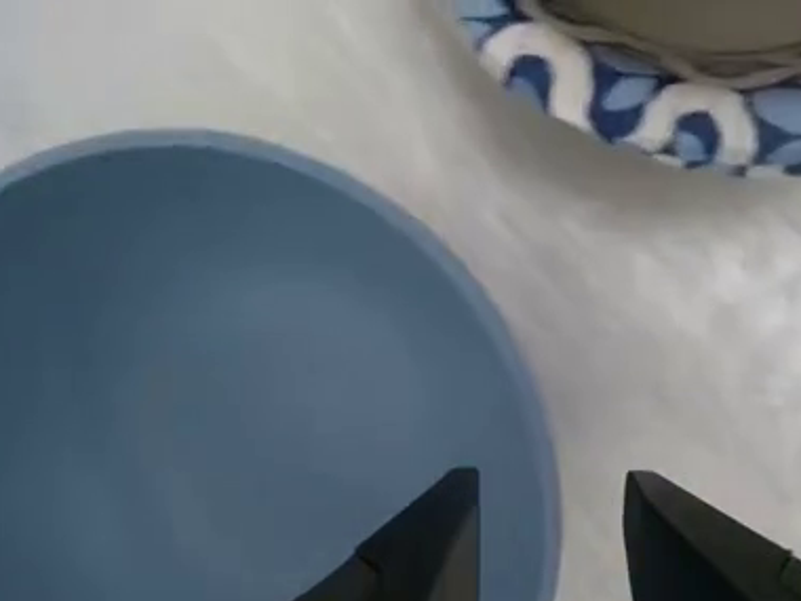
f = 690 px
- the blue bowl @ (x=184, y=361) left/right from fingers (centimeters): left: 9.2
- remaining stroke from the fingertips to the blue bowl @ (x=184, y=361) (centimeters): 8.1
